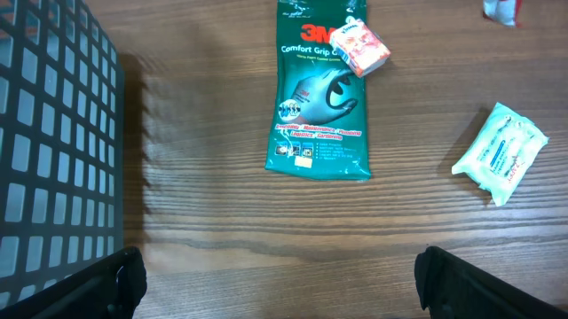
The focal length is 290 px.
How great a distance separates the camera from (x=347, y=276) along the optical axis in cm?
36.2

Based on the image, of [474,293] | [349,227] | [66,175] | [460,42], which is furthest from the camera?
[460,42]

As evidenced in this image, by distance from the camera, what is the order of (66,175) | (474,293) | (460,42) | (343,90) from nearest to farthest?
(474,293) → (66,175) → (343,90) → (460,42)

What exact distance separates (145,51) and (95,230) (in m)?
0.285

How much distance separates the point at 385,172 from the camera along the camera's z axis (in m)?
0.394

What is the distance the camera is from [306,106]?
39.3cm

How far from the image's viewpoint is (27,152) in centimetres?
21.2

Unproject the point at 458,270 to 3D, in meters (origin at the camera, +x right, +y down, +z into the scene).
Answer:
(0.047, 0.030, 0.077)

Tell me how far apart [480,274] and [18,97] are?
11.33 inches

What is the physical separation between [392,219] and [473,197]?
0.115 metres

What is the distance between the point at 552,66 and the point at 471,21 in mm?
135

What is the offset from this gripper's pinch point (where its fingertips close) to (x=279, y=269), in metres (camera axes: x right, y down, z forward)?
(-0.007, 0.106, 0.270)

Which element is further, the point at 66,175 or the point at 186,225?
the point at 186,225

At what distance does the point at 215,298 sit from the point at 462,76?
18.44 inches

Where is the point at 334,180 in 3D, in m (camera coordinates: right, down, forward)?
(0.066, 0.027, 0.391)

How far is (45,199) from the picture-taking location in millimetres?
226

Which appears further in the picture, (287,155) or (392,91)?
(392,91)

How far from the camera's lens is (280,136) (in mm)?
382

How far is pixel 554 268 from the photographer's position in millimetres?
362

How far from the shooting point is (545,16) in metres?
0.453

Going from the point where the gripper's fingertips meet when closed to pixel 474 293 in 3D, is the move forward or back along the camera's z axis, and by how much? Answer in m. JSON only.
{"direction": "back", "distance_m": 0.025}

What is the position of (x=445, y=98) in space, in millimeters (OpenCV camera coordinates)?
(236, -90, 420)

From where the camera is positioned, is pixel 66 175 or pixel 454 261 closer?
pixel 454 261

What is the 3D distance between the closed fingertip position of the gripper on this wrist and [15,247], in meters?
0.208

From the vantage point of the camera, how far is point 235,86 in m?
0.428

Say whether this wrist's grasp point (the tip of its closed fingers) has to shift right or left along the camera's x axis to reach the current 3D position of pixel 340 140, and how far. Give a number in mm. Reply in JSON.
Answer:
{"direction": "right", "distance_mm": 74}

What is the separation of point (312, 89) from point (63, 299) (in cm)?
37.4
